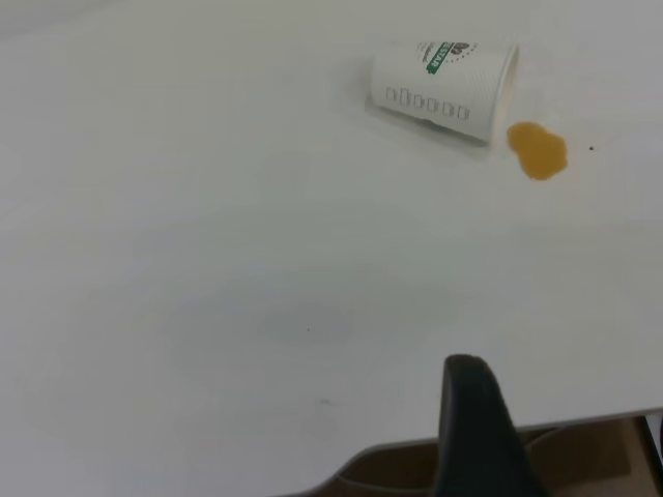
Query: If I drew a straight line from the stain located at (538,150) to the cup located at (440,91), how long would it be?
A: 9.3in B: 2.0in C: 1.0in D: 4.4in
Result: D
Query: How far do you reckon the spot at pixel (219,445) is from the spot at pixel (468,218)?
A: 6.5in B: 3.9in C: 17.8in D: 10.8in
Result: D
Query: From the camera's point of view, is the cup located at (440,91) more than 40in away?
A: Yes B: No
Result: B
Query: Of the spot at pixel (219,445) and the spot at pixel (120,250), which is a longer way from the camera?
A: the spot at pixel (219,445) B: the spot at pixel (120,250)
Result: B
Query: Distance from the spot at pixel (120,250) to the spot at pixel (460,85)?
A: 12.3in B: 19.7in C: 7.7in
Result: A
